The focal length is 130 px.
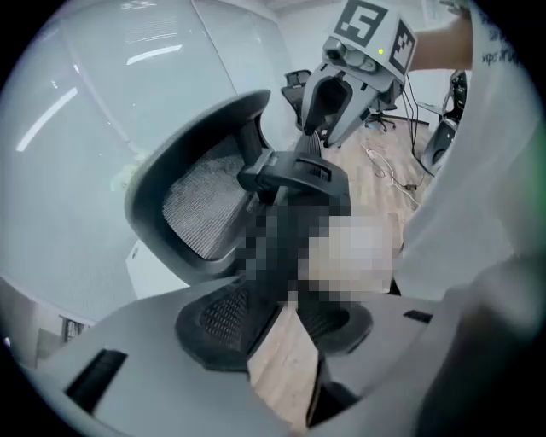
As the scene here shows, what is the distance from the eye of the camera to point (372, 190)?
1062 millimetres

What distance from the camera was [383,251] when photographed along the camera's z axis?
0.74 metres

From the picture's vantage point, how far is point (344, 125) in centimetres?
13.2

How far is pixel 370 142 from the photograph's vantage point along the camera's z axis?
59.24 inches

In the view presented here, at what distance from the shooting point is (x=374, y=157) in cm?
129.5

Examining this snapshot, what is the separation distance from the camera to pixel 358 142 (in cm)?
155.9
